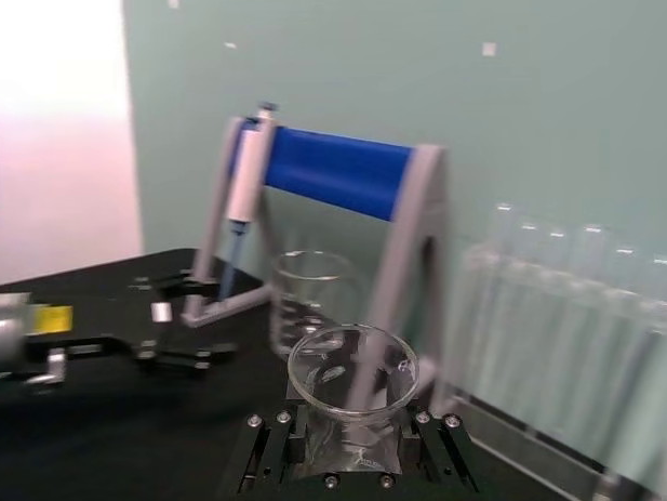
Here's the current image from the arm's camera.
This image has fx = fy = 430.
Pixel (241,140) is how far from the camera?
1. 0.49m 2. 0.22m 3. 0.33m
1. 0.49m
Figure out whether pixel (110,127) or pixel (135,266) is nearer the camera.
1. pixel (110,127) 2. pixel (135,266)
2. pixel (135,266)
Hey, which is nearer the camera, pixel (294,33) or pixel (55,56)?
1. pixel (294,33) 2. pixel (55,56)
1. pixel (294,33)
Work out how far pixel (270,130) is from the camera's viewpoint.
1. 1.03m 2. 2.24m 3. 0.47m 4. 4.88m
3. 0.47m
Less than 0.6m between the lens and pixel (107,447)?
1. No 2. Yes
2. Yes
